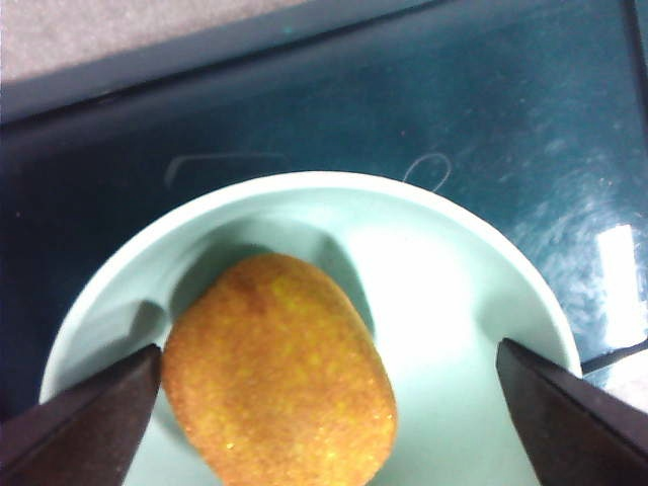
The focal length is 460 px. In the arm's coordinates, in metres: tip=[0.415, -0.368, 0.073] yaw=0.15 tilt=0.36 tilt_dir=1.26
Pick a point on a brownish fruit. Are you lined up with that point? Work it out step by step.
Brownish fruit: at (277, 387)
Going straight down, the gripper lands at: (335, 354)
Offset right in the image ≈ -0.016 m
Offset up in the image ≈ -0.004 m
Image right, in the arm's axes = (cos(yaw), sin(yaw)) = (cos(0.15), sin(0.15)) = (0.989, 0.149)
Image up, in the arm's axes = (-sin(yaw), cos(yaw)) = (-0.149, 0.989)
Move = offset right × image right + offset up × image up = -0.016 × (0.989, 0.149) + (-0.004) × (-0.149, 0.989) = (-0.015, -0.006) m
Goal = tip + move = (0.415, -0.368) + (-0.015, -0.006) = (0.400, -0.374) m
Distance to move = √((-0.015)² + (-0.006)²) = 0.016 m
Lined up (within 0.02 m)? 0.016 < 0.02, so yes
